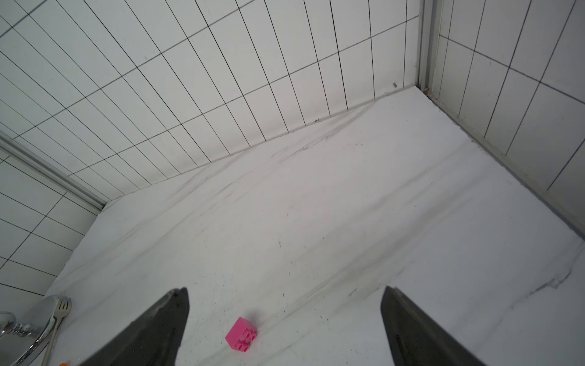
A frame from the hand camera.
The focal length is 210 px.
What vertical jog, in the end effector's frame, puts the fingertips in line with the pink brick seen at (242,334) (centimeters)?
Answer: down by 21.2 centimeters
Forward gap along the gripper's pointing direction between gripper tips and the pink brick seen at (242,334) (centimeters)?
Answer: ~10.3 centimeters
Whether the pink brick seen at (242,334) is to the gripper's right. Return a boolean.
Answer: false
